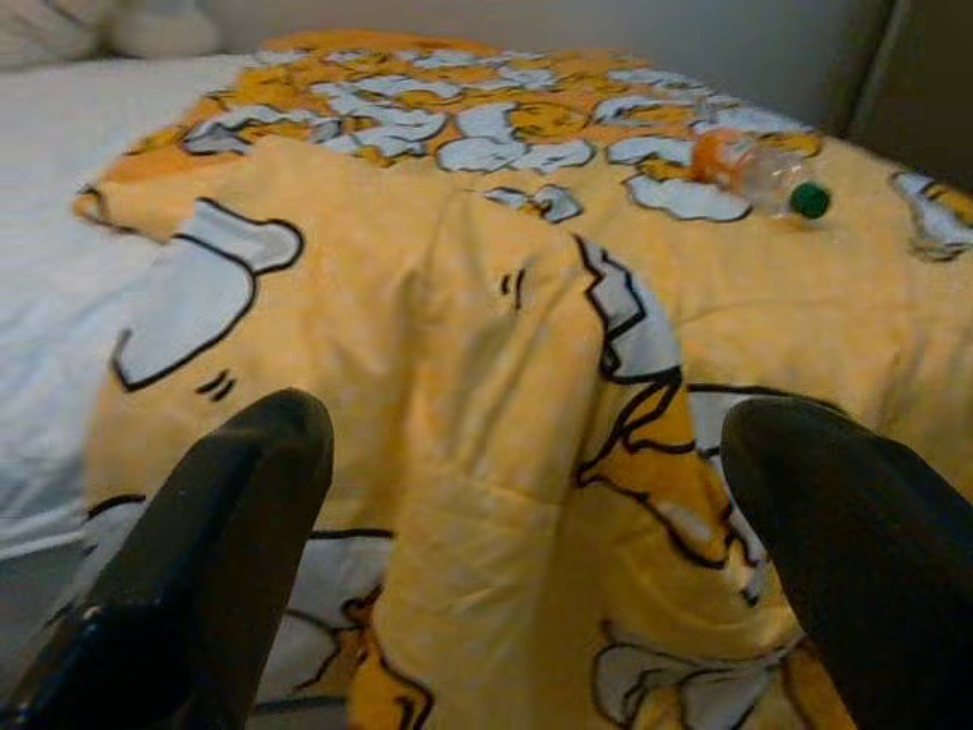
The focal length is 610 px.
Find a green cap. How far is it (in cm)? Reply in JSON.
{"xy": [809, 198], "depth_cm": 46.9}
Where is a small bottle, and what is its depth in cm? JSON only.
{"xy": [776, 178], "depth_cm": 50.0}
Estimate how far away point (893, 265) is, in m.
0.443
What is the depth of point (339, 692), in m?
0.393
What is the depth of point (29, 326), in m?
0.396
